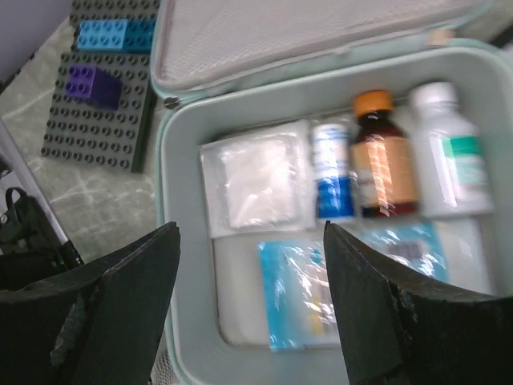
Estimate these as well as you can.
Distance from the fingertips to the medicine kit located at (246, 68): 12.9 cm.
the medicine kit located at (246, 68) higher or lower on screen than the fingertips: Higher.
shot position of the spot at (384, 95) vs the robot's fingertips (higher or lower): Higher.
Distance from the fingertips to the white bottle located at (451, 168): 15.9 cm.
